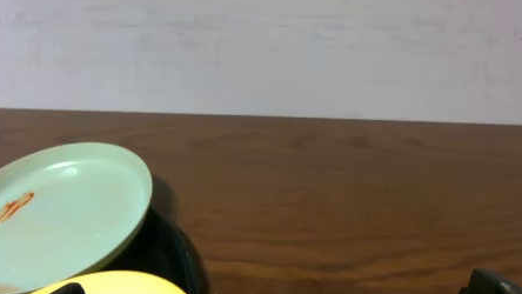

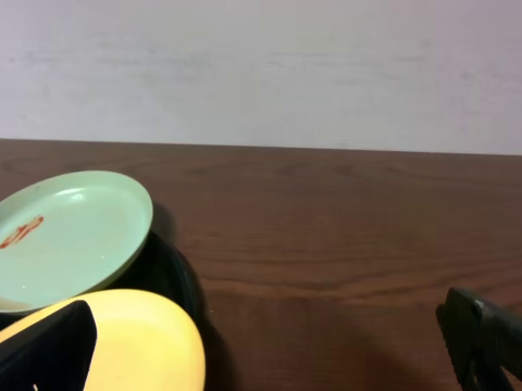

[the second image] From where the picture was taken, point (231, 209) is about 44.8 cm away.
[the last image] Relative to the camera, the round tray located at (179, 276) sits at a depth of 31.3 cm.
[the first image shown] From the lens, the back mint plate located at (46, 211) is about 36.2 cm away.
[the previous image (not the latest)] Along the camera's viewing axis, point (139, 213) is 33.5 cm out.
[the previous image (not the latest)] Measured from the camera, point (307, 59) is 57.8 cm away.
